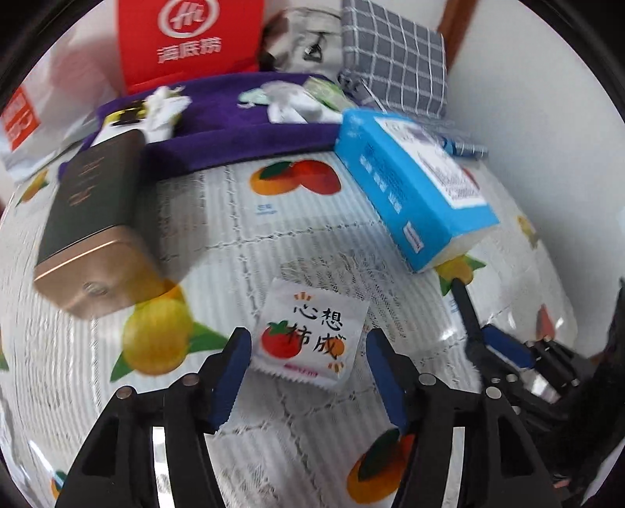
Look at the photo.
For this image, determine the depth of the spot at pixel <187, 383>.
69 millimetres.
distance from the spot at pixel <199, 188> to the spot at pixel <415, 206>?
175 millimetres.
What depth would a depth sensor at the camera report for the spot at pixel <199, 188>?
185 millimetres.
Which of the two, the spot at pixel <333, 307> or the spot at pixel <415, 93>, is further from the camera?
The spot at pixel <415, 93>.
